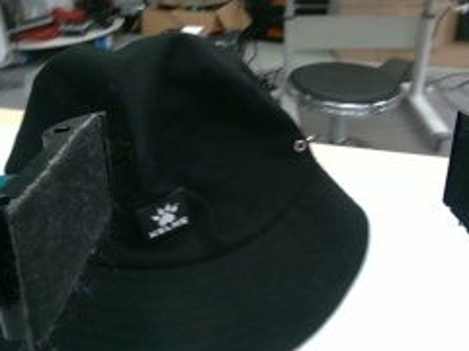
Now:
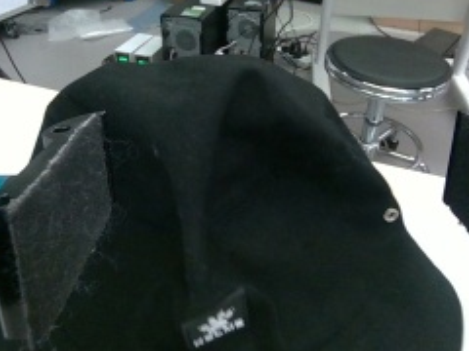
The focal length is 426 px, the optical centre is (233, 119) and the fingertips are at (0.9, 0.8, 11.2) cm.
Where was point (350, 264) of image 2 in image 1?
[270, 182]
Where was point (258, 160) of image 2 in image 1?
[194, 107]
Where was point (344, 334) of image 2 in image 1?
[269, 231]
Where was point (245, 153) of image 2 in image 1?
[182, 100]
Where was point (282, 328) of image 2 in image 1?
[218, 225]
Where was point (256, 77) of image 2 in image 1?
[185, 40]
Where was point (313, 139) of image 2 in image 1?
[229, 82]
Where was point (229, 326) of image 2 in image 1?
[176, 222]
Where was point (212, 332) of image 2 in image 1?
[162, 225]
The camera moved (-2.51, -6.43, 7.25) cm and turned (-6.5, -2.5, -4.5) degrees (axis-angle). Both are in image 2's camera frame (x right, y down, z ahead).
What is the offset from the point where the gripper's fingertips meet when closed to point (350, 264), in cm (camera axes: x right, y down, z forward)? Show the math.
Same point in image 1: (270, 182)
Lens distortion: small
Without the rotation = (270, 182) rotated by (6.5, 2.5, 4.5) degrees = (285, 137)
Disparity in y = 137 − 264 = -127 px
Pixels from centre = 137 − 119 = 18 px
Depth = (focal length × move down − pixels from centre × move ahead) ÷ disparity = (426 × (-6.43) − 18 × 7.25) ÷ (-127) = (-2739.18 − 130.5) ÷ (-127) = -2869.68 ÷ (-127) = 22.6 cm
Right of the camera = (x − centre x) × depth ÷ focal length = (350 − 233) × 22.6 ÷ 426 = 6.2 cm
Down from the camera = (y − centre y) × depth ÷ focal length = (264 − 119) × 22.6 ÷ 426 = 7.7 cm
Offset = (right, down, depth) − fingertips = (6.2, 7.7, 22.6) − (0.9, 0.8, 11.2) = (5.3, 6.9, 11.4) cm
Between the fingers? no
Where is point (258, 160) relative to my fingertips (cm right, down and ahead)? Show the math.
Same point in image 1: (194, 107)
Lens distortion: small
Without the rotation = (194, 107) rotated by (6.5, 2.5, 4.5) degrees = (215, 56)
Disparity in y = 56 − 160 = -104 px
Pixels from centre = 56 − 119 = -63 px
Depth = (focal length × move down − pixels from centre × move ahead) ÷ disparity = (426 × (-6.43) − (-63) × 7.25) ÷ (-104) = (-2739.18 − (-456.75)) ÷ (-104) = -2282.43 ÷ (-104) = 21.9 cm
Right of the camera = (x − centre x) × depth ÷ focal length = (258 − 233) × 21.9 ÷ 426 = 1.3 cm
Down from the camera = (y − centre y) × depth ÷ focal length = (160 − 119) × 21.9 ÷ 426 = 2.1 cm
Offset = (right, down, depth) − fingertips = (1.3, 2.1, 21.9) − (0.9, 0.8, 11.2) = (0.4, 1.3, 10.7) cm
Between the fingers? no
